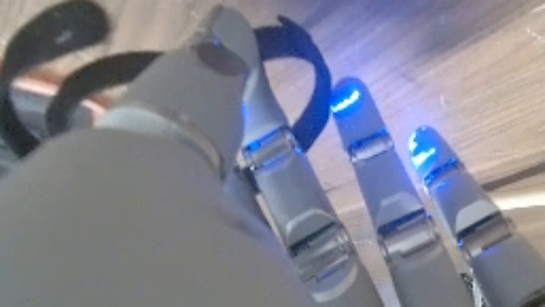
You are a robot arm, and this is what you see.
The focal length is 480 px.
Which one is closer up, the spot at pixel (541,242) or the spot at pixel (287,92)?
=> The spot at pixel (287,92).
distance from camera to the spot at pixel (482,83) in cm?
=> 21.7 cm.
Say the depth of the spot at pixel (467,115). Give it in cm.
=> 24.3 cm.
